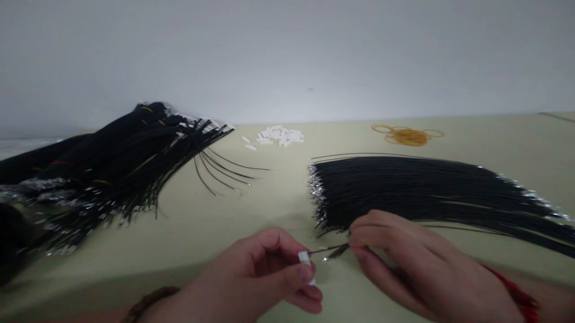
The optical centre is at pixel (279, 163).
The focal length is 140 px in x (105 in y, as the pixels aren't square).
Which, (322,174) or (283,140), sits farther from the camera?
(283,140)

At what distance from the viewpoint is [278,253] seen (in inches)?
6.01

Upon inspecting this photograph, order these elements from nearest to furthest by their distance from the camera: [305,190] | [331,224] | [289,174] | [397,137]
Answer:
[331,224] < [305,190] < [289,174] < [397,137]

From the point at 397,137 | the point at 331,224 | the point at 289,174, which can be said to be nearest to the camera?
the point at 331,224

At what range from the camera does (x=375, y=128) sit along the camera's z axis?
392mm

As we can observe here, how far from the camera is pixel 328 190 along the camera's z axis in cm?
22.7

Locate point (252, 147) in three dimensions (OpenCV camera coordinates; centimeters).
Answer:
(-6.4, -4.9, 33.6)

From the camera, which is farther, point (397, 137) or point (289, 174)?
point (397, 137)

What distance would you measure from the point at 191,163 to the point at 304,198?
0.814 feet

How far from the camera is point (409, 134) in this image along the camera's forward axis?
0.341 m

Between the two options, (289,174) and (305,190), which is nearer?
(305,190)

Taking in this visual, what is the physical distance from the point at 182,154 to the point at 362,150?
40.1cm

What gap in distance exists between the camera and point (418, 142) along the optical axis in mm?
330

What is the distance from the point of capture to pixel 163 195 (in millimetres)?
240

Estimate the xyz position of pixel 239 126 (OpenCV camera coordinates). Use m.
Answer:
(-0.120, -0.145, 0.425)

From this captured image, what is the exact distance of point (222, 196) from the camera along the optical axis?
9.20 inches

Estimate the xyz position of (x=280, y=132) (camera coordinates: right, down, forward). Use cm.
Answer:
(0.2, -11.2, 38.6)

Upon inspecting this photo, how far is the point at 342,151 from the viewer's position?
1.041ft

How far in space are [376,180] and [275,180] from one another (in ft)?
0.564

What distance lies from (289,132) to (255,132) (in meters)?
0.094

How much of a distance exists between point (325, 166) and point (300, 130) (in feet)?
0.570

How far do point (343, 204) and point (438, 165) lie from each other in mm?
227

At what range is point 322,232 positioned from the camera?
0.179 m
